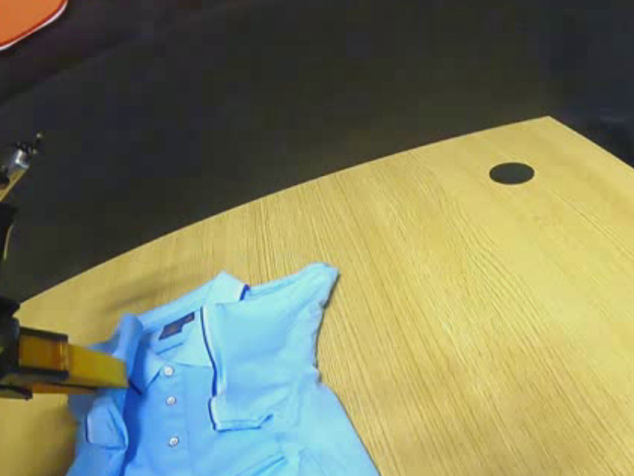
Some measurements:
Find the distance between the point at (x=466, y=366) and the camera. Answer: 31.3 centimeters
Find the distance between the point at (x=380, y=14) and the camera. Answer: 48.2 centimeters
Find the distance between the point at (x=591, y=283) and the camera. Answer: 34.0 centimeters
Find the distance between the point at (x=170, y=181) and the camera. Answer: 59.9 centimeters
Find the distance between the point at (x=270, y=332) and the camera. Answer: 40.0 centimeters
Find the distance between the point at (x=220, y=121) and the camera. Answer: 55.4 centimeters
